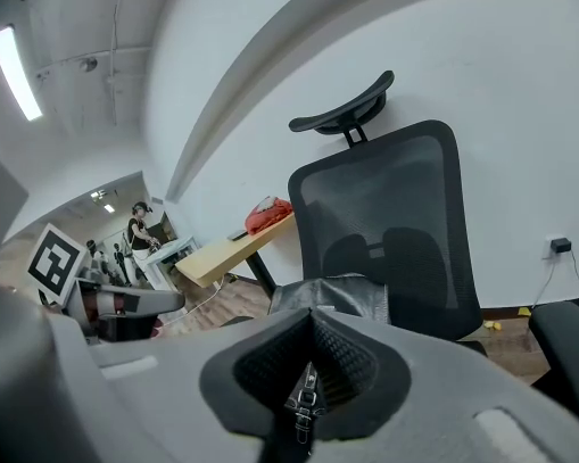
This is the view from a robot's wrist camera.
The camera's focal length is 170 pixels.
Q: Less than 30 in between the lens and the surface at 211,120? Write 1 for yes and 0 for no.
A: 0
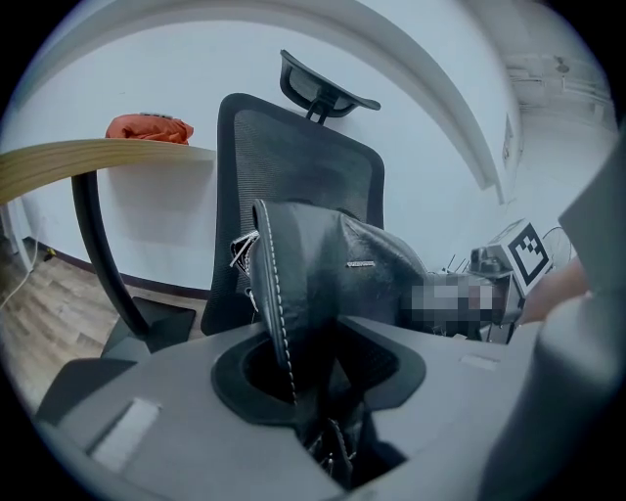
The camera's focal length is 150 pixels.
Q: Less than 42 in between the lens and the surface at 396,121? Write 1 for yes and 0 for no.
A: 1
